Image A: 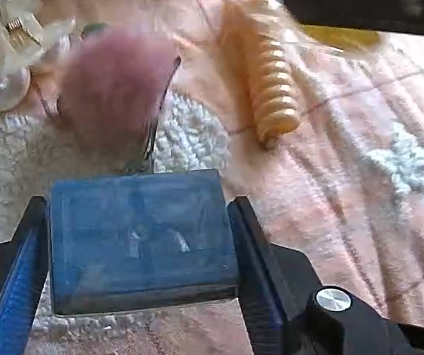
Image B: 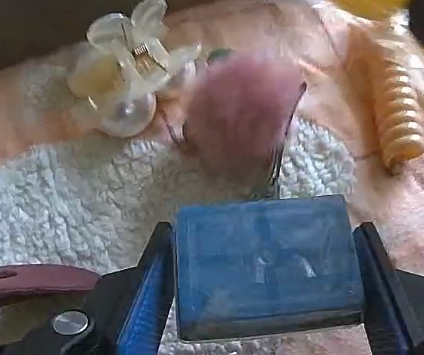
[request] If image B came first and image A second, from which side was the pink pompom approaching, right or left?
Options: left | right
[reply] right
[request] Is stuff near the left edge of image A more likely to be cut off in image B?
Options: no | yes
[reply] no
